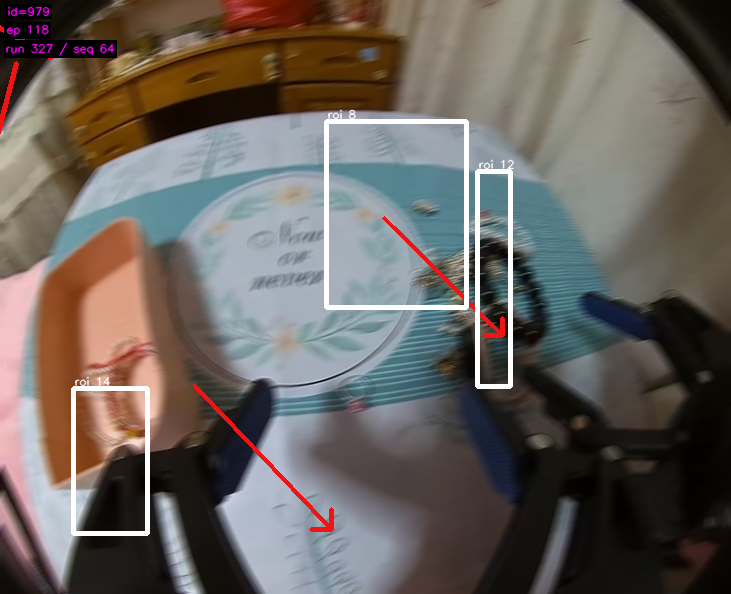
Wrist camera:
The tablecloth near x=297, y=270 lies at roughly 19.8 centimetres from the camera.
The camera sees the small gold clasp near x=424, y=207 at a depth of 23.6 centimetres.
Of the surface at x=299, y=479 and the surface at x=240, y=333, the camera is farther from the surface at x=240, y=333.
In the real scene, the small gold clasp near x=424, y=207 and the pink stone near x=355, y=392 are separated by 17.0 centimetres, point to point.
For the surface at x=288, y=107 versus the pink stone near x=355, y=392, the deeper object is the surface at x=288, y=107.
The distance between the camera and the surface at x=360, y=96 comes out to 70.5 centimetres.
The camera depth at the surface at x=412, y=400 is 16.6 centimetres.
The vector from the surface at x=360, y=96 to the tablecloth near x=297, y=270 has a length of 82.4 centimetres.
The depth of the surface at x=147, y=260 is 15.0 centimetres.
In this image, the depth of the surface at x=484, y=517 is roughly 13.3 centimetres.
